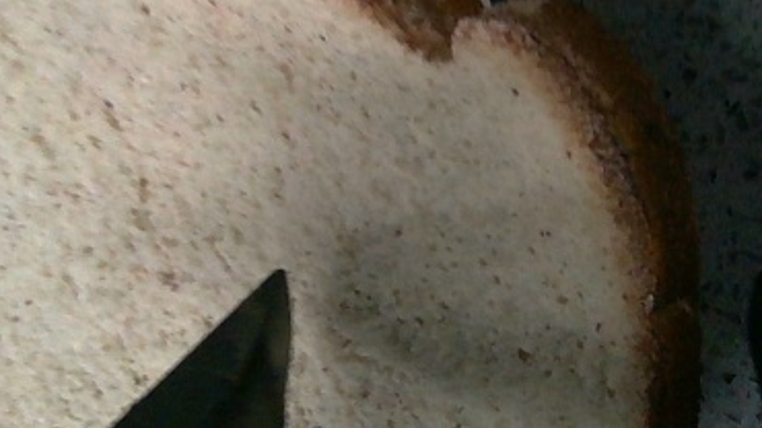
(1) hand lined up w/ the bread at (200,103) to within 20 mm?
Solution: no
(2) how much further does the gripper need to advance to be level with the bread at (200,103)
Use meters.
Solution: 0.025
